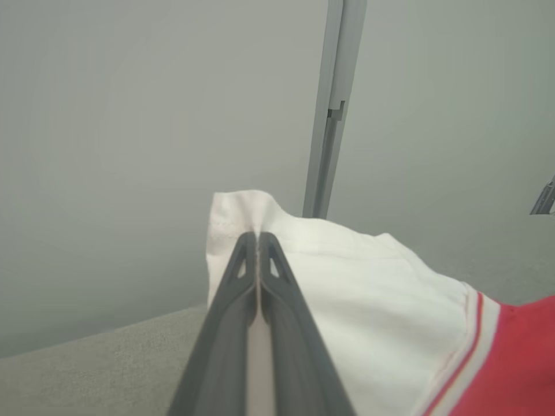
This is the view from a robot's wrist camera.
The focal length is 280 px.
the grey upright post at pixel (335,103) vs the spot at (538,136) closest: the grey upright post at pixel (335,103)
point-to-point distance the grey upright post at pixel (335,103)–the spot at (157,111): 30.7 cm
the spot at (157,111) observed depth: 38.0 cm
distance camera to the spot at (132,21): 32.8 cm
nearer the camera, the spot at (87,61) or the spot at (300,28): the spot at (87,61)
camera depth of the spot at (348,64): 49.8 cm
